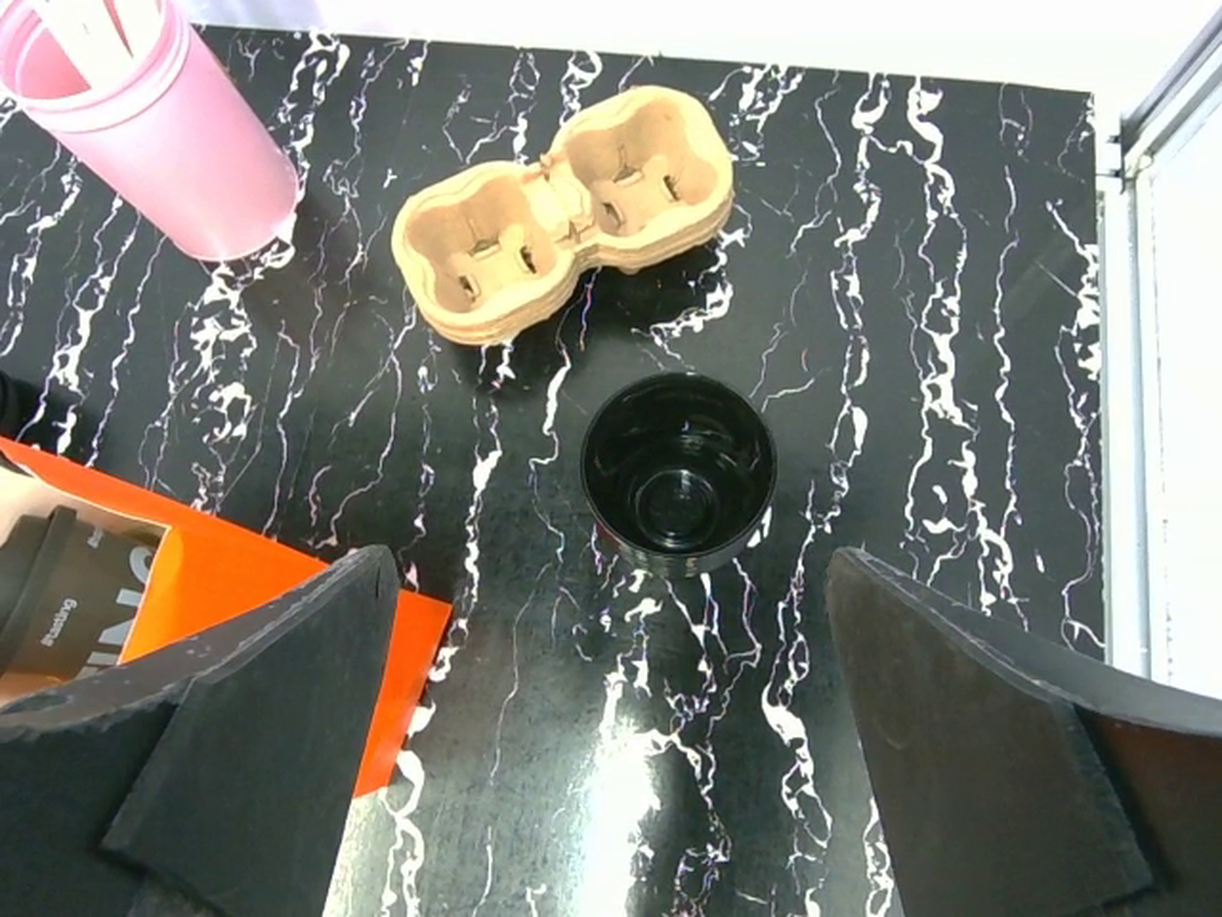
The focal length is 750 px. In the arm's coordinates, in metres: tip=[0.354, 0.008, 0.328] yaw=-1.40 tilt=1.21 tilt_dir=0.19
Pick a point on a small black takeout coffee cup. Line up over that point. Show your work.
Small black takeout coffee cup: at (46, 574)
Spot straight below the gripper: (650, 672)
Offset right in the image ~ -0.286 m
Offset up in the image ~ 0.039 m
Image right, in the arm's axes = (cos(yaw), sin(yaw)) = (cos(-1.40), sin(-1.40)) = (0.170, -0.985)
Image up, in the arm's axes = (-sin(yaw), cos(yaw)) = (0.985, 0.170)
Move = offset right * image right + offset up * image up = -0.286 * (0.170, -0.985) + 0.039 * (0.985, 0.170) = (-0.010, 0.288) m
Target = tip + move = (0.354, 0.008) + (-0.010, 0.288) = (0.344, 0.296) m
Length of the move = sqrt((-0.010)**2 + 0.288**2) = 0.288 m
Lined up to begin with (within 0.02 m)? 0.288 >= 0.02, so no
